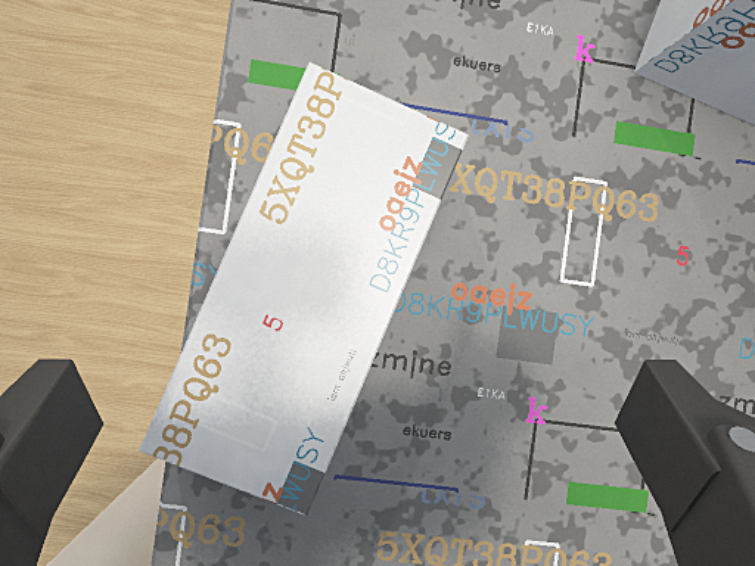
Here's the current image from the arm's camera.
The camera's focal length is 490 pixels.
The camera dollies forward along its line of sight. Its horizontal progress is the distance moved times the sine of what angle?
approx. 4°

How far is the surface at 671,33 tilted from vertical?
approx. 0°

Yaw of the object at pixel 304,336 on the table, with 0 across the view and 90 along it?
approx. 67°

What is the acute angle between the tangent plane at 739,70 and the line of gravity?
approx. 0°

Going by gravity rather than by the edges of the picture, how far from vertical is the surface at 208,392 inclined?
approx. 90°

